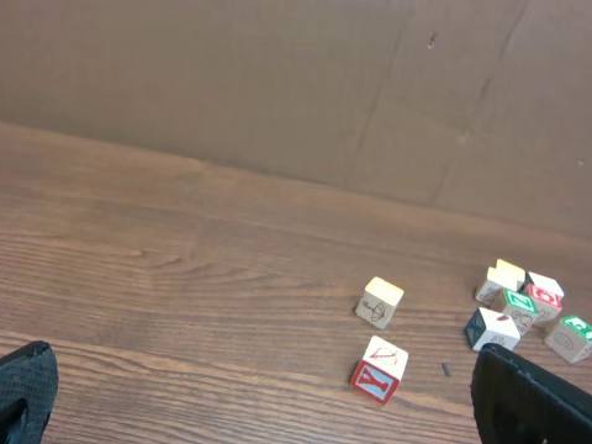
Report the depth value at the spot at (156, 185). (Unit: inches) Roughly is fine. 19 inches
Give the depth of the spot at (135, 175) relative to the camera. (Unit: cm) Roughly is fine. 50 centimeters
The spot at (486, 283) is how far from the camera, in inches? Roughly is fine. 17 inches
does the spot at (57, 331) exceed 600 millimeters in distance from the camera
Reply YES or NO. NO
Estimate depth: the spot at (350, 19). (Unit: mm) 512 millimeters
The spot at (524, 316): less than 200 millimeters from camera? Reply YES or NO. NO
